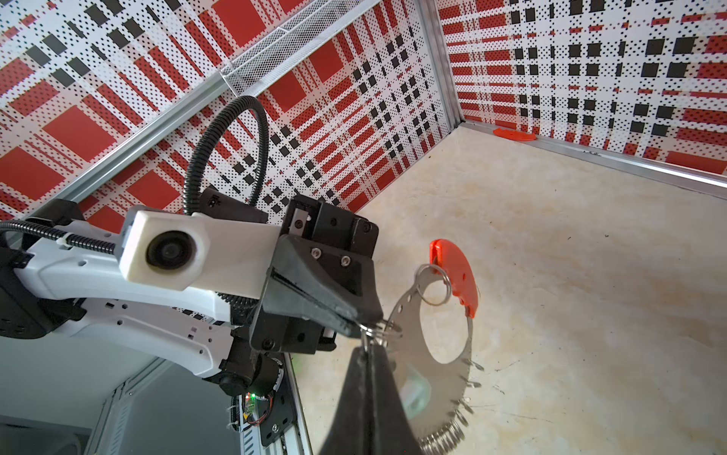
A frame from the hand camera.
The z-distance from the camera to the spot at pixel [91, 21] is 0.424 m.
The range from the camera to the spot at pixel [589, 33] is 0.432 m.
The camera's distance to the spot at pixel [138, 128] comes out to 0.507 m.
Relative to the camera, the spot at pixel [473, 102] sits at a depth of 0.740 m.
From the spot at pixel [473, 102] to the spot at pixel [138, 128] it is 0.814 m.
The Euclidean distance from the spot at pixel [589, 33] to the spot at pixel [610, 140] measures 0.202 m.
The photo places the spot at pixel [103, 17] at a depth of 0.427 m.
